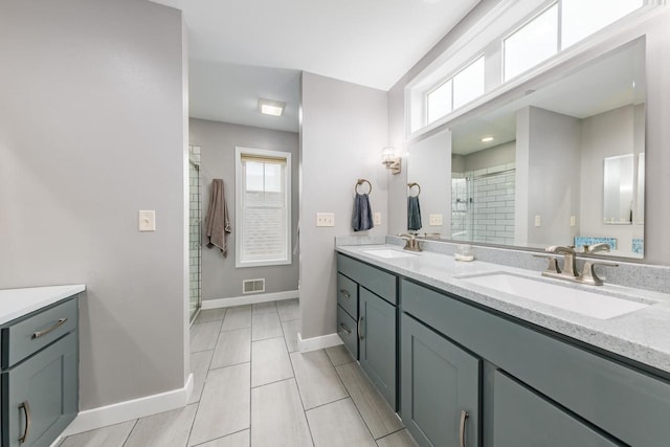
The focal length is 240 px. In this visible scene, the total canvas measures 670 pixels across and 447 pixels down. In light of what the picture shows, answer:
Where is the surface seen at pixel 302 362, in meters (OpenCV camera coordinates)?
(-0.27, 1.15, 1.94)

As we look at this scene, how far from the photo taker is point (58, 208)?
1.31 meters

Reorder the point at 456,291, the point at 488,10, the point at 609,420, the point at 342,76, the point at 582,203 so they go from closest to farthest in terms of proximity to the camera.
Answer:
the point at 609,420 → the point at 456,291 → the point at 582,203 → the point at 488,10 → the point at 342,76

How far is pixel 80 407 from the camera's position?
4.39 ft

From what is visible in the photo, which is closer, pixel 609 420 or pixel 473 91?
pixel 609 420

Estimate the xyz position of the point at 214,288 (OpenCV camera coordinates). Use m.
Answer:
(-1.60, 0.86, 3.13)

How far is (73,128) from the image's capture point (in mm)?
1326

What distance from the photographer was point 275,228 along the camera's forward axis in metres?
3.49

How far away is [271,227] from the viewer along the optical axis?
3.47m

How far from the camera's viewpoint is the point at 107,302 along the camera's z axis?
54.5 inches

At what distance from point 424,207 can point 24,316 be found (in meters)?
2.38

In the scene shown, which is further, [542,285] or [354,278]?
[354,278]

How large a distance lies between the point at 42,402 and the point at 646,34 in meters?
2.95

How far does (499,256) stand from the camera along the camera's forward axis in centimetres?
137

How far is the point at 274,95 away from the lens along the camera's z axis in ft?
8.20

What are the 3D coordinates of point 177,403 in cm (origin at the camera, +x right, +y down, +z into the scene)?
(-100, 114, 149)

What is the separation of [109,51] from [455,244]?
249cm

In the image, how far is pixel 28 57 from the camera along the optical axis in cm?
126

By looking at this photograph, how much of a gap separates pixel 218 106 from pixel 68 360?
2536mm

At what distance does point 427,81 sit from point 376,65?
1.51 ft

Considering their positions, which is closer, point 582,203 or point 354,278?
point 582,203

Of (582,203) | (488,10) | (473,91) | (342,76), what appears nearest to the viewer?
(582,203)

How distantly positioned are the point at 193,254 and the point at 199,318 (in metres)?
0.77
